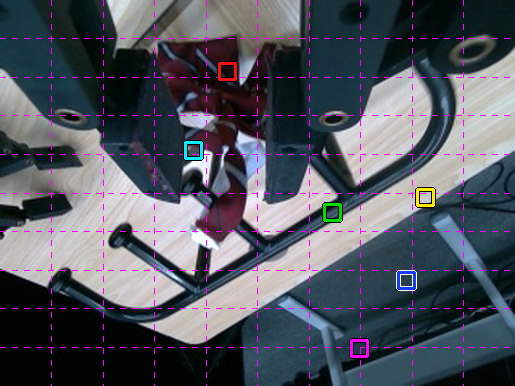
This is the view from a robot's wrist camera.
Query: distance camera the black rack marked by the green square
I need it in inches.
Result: About 5.7 in
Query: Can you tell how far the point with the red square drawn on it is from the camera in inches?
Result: About 10.5 in
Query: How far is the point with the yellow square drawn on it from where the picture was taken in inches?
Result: About 15.5 in
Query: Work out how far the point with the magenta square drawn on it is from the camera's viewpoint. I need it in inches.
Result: About 72.0 in
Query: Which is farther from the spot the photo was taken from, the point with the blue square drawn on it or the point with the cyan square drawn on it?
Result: The point with the blue square drawn on it
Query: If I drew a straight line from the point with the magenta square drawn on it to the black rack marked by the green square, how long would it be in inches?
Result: About 76.3 in
